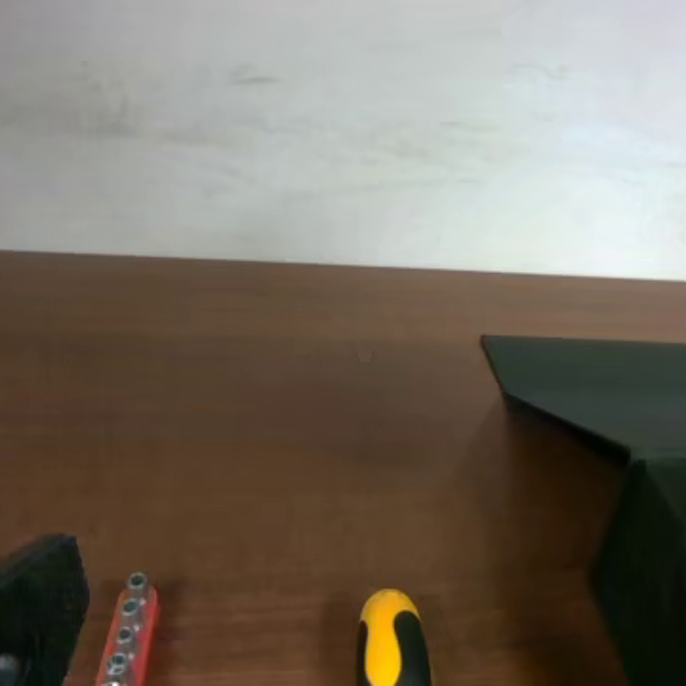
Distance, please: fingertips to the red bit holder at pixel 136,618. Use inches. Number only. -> 7.9
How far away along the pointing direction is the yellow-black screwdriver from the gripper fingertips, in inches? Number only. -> 3.4
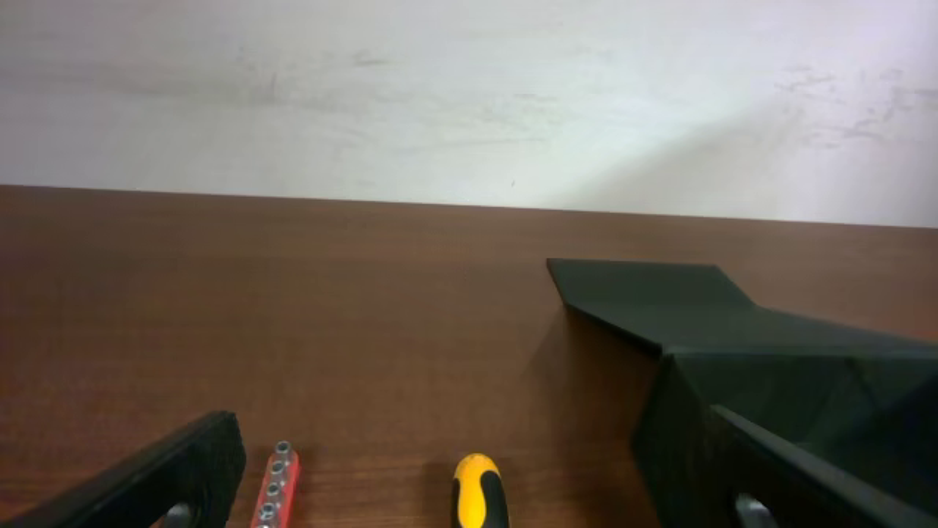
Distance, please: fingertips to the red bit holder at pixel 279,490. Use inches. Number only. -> 7.7
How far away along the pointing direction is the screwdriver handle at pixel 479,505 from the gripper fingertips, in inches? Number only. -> 3.4
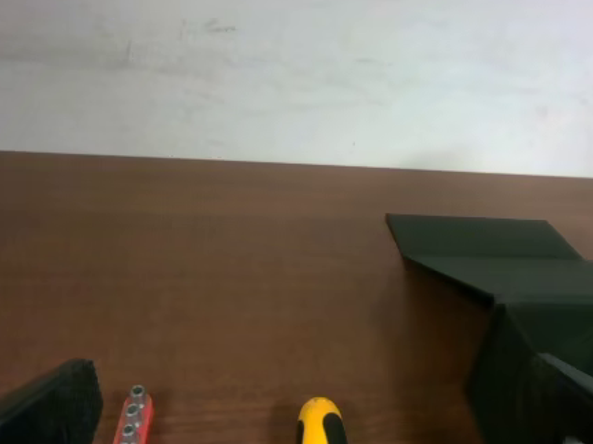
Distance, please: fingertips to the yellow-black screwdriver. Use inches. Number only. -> 6.4
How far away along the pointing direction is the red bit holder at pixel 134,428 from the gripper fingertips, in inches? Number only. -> 4.0
